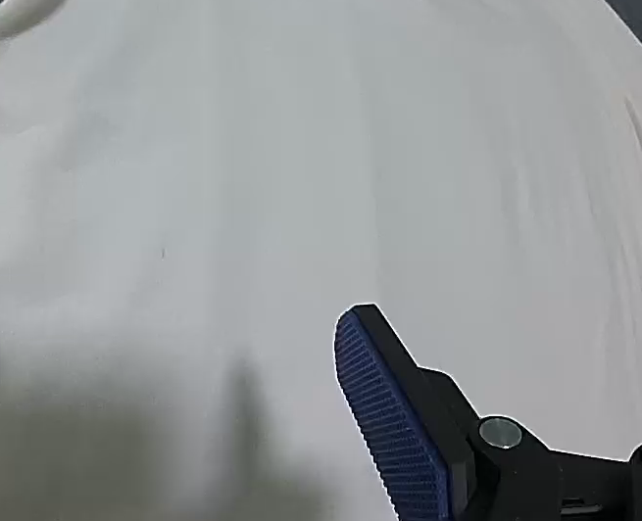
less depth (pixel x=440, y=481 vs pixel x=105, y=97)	pixel x=440, y=481
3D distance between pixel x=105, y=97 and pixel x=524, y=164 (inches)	8.4
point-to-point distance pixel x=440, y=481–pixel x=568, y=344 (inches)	8.9
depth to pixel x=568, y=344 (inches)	11.0
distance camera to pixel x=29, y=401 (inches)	5.5
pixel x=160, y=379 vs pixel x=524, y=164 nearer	pixel x=160, y=379
